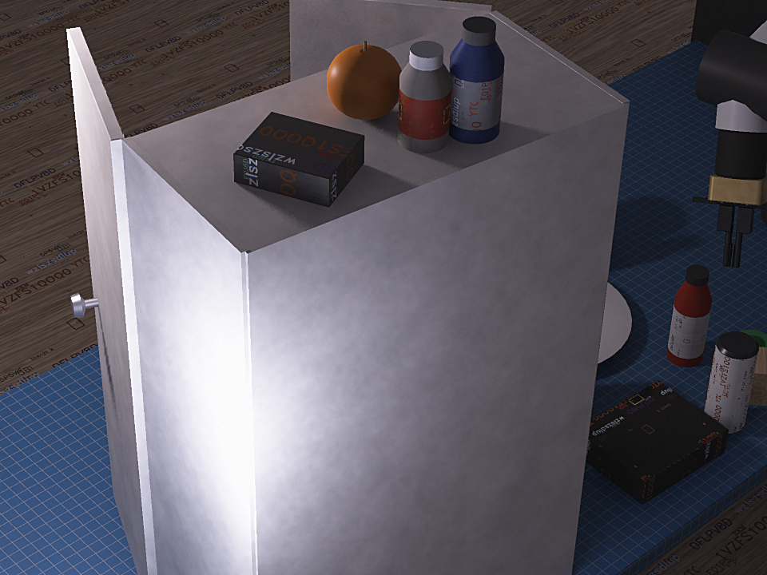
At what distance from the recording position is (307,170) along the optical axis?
155.7 centimetres

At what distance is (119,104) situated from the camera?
432.6cm

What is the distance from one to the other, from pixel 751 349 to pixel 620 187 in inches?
22.20

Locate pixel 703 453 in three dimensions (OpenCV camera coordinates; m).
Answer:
(0.398, 0.206, 2.247)

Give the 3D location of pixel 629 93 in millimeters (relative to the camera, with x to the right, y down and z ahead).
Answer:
(402, -318, 2958)

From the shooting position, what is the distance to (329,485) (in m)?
1.746

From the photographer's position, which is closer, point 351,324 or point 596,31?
point 351,324

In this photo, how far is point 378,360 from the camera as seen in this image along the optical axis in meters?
1.690

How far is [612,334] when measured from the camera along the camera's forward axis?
8.023 ft

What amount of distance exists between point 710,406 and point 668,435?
8.5 centimetres

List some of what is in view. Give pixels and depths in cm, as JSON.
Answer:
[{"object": "box", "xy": [653, 442], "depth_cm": 223.9}]

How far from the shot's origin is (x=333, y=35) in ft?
6.201

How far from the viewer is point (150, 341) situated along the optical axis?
5.783 ft

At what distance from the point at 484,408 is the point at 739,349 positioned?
0.531 metres

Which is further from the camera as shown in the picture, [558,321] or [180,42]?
[180,42]

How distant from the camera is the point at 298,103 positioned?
5.574ft

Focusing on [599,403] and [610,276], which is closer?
[599,403]

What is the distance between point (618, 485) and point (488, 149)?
2.367 ft
